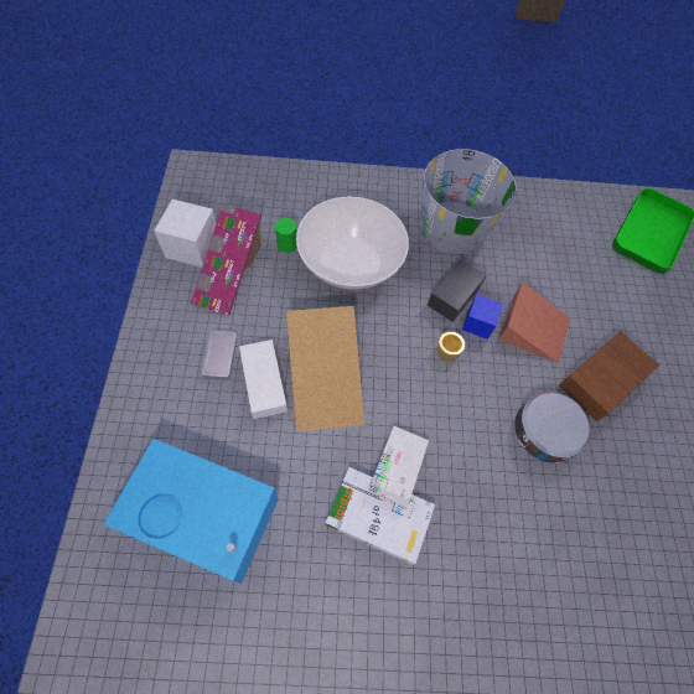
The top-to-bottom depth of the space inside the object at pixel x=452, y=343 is 2.1 centimetres.
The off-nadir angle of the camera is 27 deg.
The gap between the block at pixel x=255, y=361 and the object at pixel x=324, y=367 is 0.9 centimetres.
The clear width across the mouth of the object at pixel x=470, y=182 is 12.9 centimetres.
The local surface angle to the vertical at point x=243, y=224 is 64 deg.
